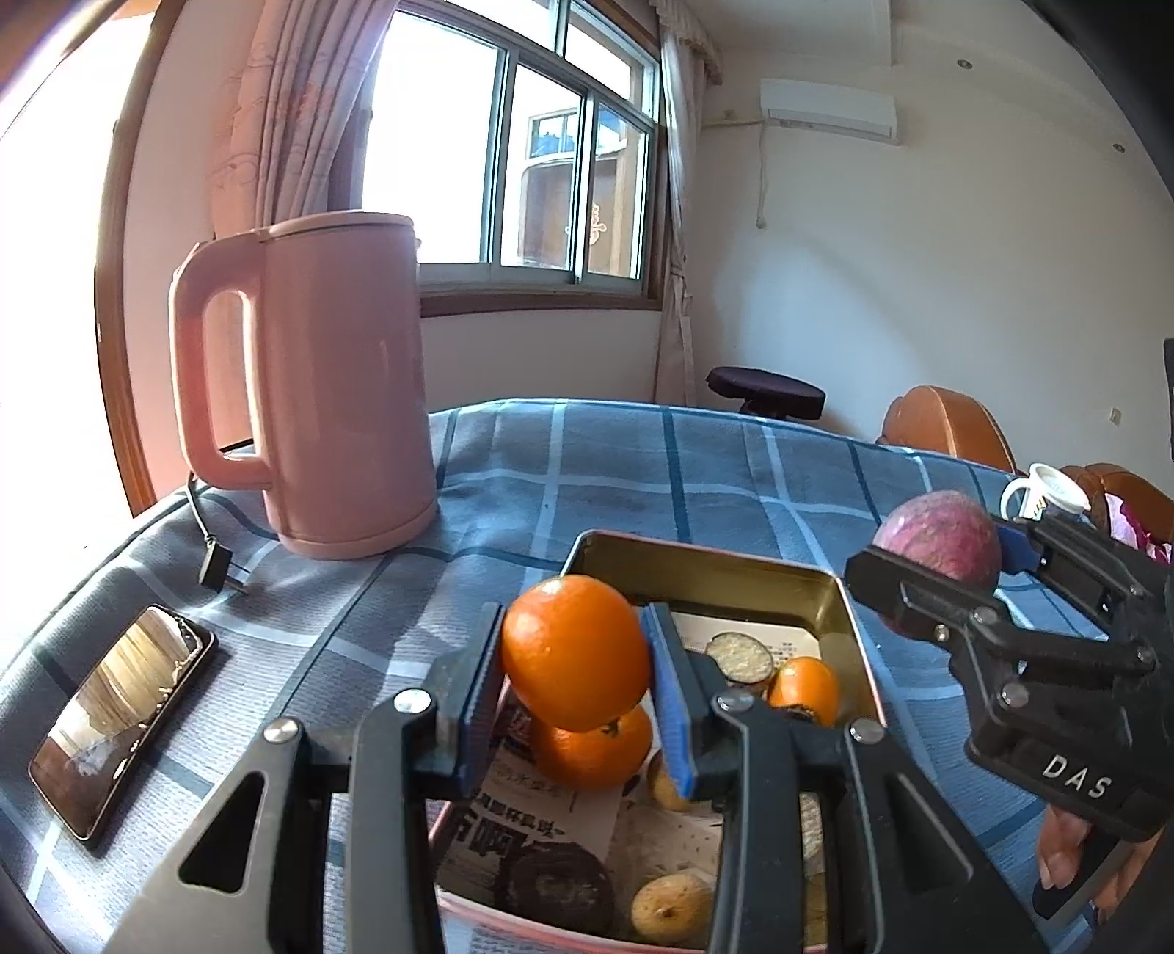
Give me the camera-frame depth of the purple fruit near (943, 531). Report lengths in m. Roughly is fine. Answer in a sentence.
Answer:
Seen from the camera, the purple fruit near (943, 531) lies at a depth of 0.10 metres.
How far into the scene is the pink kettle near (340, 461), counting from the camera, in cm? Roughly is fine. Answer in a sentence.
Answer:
The pink kettle near (340, 461) lies at roughly 26 centimetres from the camera.
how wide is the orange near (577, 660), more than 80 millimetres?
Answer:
No.
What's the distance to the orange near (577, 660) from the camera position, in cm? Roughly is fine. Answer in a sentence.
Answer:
From where the picture was taken, the orange near (577, 660) is about 9 centimetres away.
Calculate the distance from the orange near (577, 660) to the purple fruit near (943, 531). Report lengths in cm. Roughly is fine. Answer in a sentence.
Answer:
In the real scene, the orange near (577, 660) and the purple fruit near (943, 531) are separated by 11 centimetres, point to point.
